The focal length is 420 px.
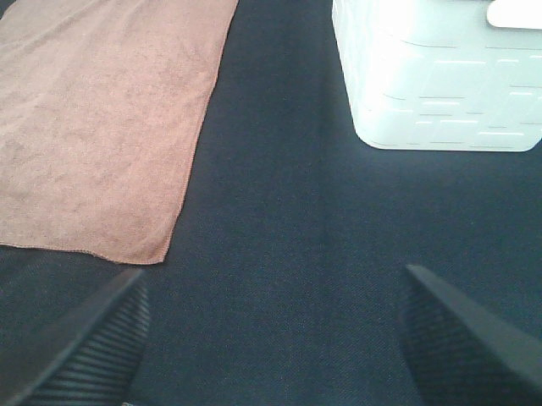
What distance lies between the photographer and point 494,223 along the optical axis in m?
0.42

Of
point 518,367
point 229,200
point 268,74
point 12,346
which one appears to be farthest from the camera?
point 268,74

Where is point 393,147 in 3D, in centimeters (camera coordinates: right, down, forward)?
(13.7, -4.6, 47.7)

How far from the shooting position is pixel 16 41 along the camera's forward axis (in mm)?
573

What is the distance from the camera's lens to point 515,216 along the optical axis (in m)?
0.43

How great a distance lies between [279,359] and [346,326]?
0.205 ft

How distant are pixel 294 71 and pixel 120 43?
24.1cm

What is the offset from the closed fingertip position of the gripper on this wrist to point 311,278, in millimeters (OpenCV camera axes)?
(36, 49, 258)

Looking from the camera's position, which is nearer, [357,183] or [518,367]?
[518,367]

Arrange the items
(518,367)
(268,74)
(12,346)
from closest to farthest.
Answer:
(518,367) < (12,346) < (268,74)

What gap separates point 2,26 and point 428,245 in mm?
622

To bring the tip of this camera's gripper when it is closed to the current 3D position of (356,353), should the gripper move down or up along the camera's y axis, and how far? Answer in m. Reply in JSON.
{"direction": "down", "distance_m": 0.100}

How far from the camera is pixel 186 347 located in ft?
1.10

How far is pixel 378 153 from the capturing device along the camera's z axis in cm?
48.0

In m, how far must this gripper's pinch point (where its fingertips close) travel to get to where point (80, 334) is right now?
0.05

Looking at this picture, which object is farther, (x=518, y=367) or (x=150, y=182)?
(x=150, y=182)

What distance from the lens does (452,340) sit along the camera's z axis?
9.0 cm

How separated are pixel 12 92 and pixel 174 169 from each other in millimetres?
234

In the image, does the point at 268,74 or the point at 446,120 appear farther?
the point at 268,74

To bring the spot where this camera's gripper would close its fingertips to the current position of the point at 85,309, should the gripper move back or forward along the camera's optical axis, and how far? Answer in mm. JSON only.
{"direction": "back", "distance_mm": 27}

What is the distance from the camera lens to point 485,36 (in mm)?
354

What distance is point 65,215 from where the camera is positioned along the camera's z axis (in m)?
0.41

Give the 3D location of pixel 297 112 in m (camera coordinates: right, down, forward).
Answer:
(0.032, -0.092, 0.517)

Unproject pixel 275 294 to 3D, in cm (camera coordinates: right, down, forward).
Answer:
(0.4, 9.2, 36.7)

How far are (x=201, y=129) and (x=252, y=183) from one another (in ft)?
0.33

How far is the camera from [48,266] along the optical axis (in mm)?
373

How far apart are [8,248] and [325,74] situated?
414mm
